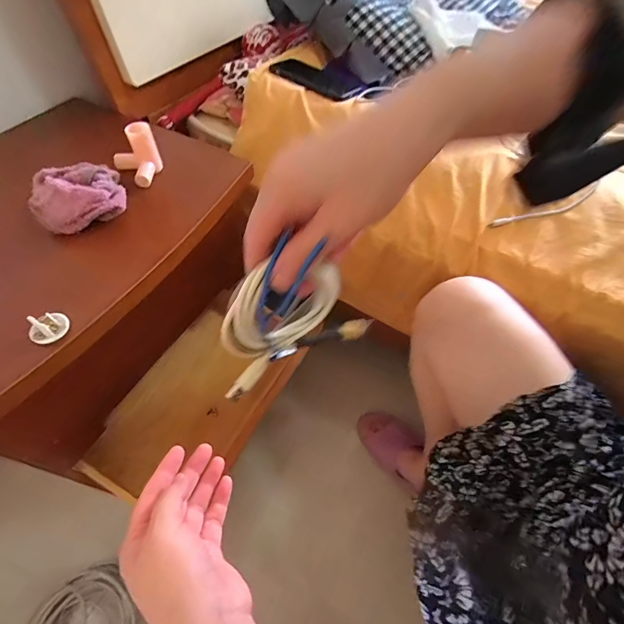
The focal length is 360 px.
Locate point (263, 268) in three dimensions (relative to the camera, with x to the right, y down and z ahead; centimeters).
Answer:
(-3.2, -2.8, 23.4)

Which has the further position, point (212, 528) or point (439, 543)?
point (439, 543)

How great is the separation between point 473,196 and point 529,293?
155 mm

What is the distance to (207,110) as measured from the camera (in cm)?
63.8

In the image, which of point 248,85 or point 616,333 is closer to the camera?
point 616,333

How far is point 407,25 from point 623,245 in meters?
0.509

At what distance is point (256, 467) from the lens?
0.788 meters

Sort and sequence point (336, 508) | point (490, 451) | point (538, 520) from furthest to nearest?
point (336, 508) → point (490, 451) → point (538, 520)

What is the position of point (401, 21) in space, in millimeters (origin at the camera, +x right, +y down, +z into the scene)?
(158, -513, 631)

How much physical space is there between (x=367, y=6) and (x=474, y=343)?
0.605 m

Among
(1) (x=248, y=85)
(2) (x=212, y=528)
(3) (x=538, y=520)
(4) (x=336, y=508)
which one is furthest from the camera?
(4) (x=336, y=508)

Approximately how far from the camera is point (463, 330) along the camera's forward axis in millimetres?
435

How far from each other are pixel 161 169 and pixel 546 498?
62.1 centimetres

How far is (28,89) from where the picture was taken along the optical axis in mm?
553

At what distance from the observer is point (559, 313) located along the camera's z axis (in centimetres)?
46.4

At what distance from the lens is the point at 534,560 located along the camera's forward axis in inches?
13.76

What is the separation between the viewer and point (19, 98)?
54.2 cm

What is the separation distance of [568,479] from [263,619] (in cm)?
57.3

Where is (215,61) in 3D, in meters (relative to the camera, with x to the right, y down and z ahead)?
(-0.186, -0.486, 0.695)

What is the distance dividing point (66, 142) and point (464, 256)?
2.041 ft

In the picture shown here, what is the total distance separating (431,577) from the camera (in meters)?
0.375

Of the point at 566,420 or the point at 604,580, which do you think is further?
the point at 566,420

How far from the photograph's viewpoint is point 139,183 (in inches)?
18.04
